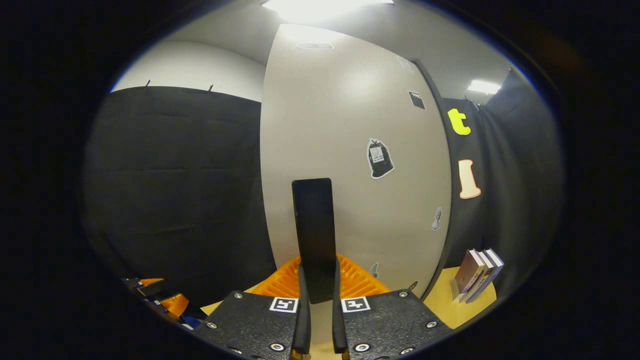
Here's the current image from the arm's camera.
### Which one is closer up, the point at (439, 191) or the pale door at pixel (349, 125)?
pale door at pixel (349, 125)

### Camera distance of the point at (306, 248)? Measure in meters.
0.114

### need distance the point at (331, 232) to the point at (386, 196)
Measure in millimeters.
95

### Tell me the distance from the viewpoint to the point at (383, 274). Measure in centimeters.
18.5

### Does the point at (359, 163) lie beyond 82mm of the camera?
yes

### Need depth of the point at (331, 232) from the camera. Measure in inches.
4.7

